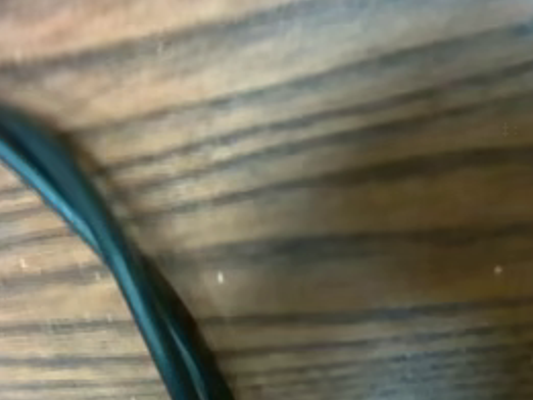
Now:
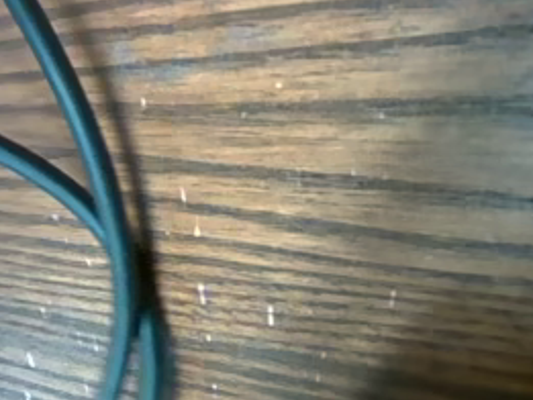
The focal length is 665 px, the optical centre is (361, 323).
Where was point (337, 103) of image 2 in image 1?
[66, 271]
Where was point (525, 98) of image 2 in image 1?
[184, 254]
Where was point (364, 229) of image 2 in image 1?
[104, 359]
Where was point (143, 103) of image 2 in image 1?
out of view
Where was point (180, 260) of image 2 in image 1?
out of view
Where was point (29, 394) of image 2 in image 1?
out of view
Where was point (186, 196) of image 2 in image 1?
out of view
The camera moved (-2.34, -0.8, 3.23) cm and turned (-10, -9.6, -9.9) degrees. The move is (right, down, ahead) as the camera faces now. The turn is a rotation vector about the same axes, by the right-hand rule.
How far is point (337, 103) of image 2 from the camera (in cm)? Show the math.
In image 1: (66, 271)
Lens distortion: small
Corrected for the turn = (66, 271) rotated by (10, 9.6, 9.9) degrees = (206, 118)
Parallax in x = 206 - 337 = -131 px
Pixels from centre = 206 - 361 = -155 px
Depth = (focal length * move right - pixels from centre * move ahead) / parallax = (665 * (-2.34) - (-155) * 3.23) / (-131) = (-1556.1 - (-500.65)) / (-131) = -1055.45 / (-131) = 8.1 cm
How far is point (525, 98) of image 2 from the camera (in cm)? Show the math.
In image 1: (184, 254)
Lens distortion: small
Corrected for the turn = (184, 254) rotated by (10, 9.6, 9.9) degrees = (319, 117)
Parallax in x = 319 - 525 = -206 px
Pixels from centre = 319 - 361 = -42 px
Depth = (focal length * move right - pixels from centre * move ahead) / parallax = (665 * (-2.34) - (-42) * 3.23) / (-206) = (-1556.1 - (-135.66)) / (-206) = -1420.44 / (-206) = 6.9 cm
